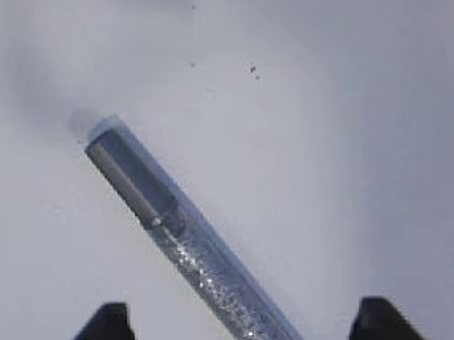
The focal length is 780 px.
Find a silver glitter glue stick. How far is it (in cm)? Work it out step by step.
Location: (213, 278)
Opposite edges: (188, 284), (230, 248)
Span in the image = √((230 − 188)² + (284 − 248)²) = 55 px
Actual span ≈ 1.9 cm
Depth = focal length × actual span ÷ span in the image = 780 × 1.9 ÷ 55 = 26.9 cm
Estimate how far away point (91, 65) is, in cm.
24.3
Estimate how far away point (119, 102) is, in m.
0.246
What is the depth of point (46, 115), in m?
0.246
